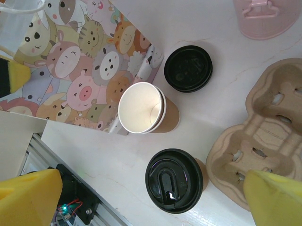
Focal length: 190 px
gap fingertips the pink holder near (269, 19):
30.2 cm
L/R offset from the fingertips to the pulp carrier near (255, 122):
Right 14.7 cm
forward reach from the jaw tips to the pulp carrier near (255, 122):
16.1 cm
